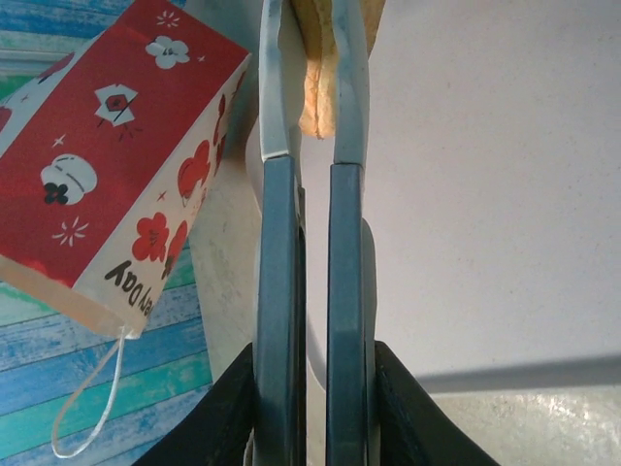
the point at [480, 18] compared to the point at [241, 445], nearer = point at [241, 445]
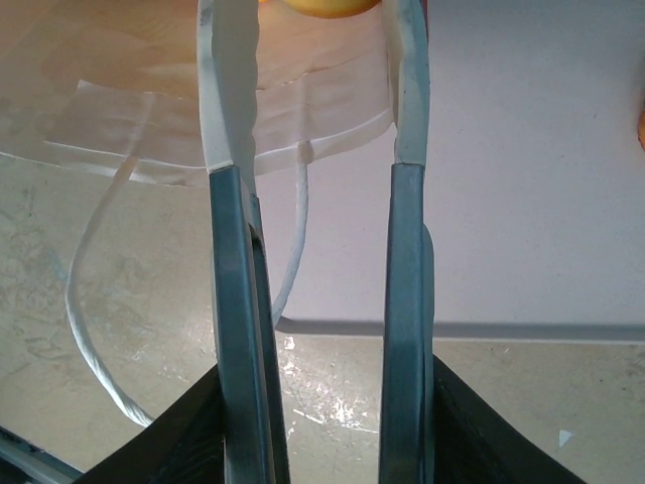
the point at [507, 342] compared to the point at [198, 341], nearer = point at [507, 342]
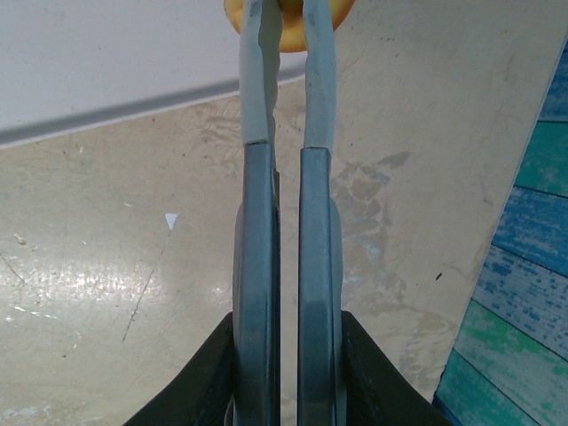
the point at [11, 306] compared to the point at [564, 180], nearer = point at [11, 306]
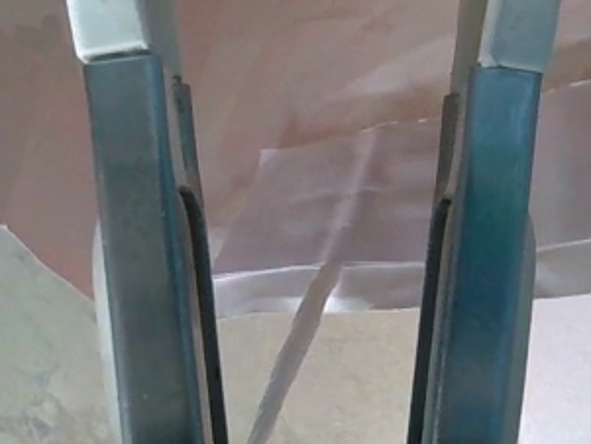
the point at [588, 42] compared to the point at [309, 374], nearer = point at [588, 42]
